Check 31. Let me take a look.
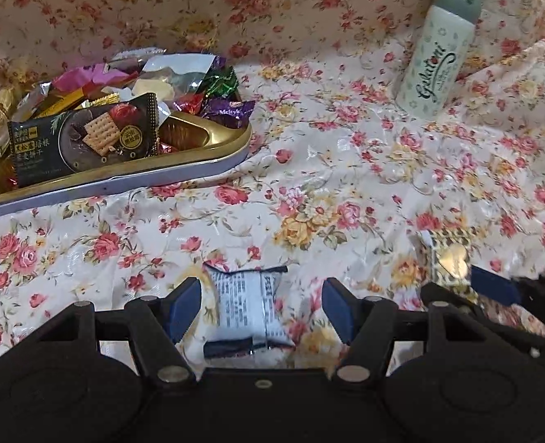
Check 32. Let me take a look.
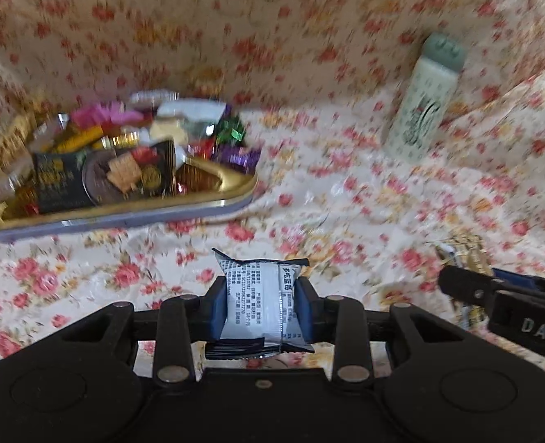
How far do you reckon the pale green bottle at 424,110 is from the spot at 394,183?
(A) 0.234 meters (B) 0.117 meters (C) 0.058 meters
(B)
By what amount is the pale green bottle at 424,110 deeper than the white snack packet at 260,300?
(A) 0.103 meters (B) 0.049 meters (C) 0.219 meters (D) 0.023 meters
(C)
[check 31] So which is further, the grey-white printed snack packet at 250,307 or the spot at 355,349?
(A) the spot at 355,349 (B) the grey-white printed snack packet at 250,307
(B)
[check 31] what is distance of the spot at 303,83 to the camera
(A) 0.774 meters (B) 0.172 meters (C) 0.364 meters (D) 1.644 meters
(C)
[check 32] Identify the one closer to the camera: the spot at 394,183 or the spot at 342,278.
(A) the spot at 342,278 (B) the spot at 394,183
(A)
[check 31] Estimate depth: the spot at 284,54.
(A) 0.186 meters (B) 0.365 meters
(B)
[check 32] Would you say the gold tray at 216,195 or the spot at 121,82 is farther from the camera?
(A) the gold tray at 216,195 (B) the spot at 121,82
(B)
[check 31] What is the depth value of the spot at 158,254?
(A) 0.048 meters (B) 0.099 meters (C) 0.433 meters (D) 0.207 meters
(D)
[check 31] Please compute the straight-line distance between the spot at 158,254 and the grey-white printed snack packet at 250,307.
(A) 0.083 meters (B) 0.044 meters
(A)
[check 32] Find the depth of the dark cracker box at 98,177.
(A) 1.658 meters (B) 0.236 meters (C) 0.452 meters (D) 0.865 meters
(B)
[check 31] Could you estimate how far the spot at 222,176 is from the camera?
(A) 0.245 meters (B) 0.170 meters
(A)
